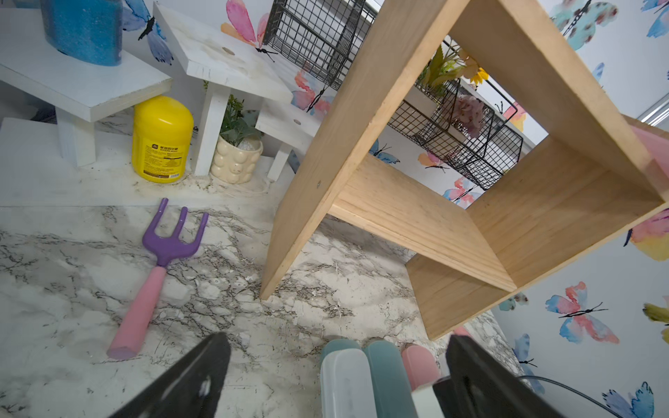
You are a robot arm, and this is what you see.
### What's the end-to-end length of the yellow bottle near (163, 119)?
12.7 cm

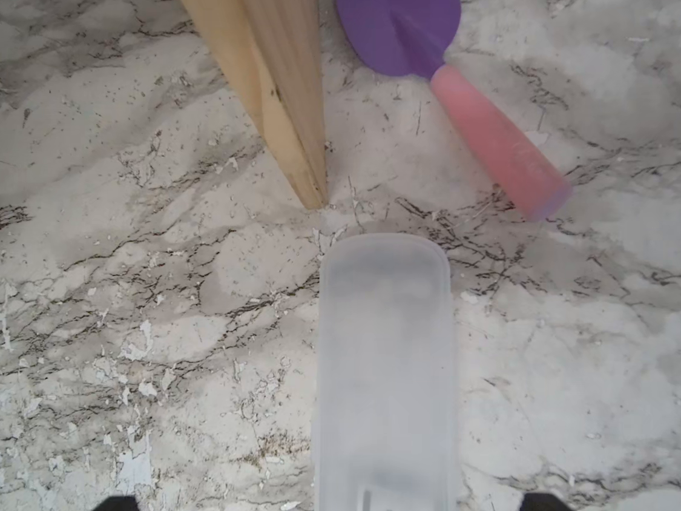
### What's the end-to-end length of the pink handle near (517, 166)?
10.3 cm

